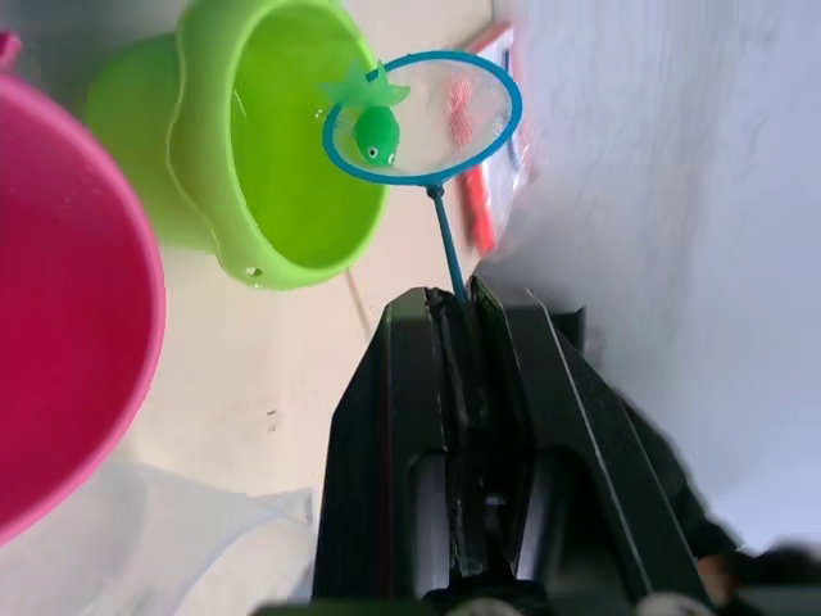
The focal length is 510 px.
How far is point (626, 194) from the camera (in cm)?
73.9
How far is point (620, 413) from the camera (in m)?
0.063
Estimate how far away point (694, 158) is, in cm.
65.6
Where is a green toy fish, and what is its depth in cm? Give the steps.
Location: (375, 96)
Opposite edges: (352, 127), (406, 97)
Size in pixels = sqrt((406 - 352)^2 + (127 - 97)^2) = 62 px
True size: about 2.4 cm
Distance = focal length * true size / size in pixels = 510 * 2.4 / 62 = 19.7 cm
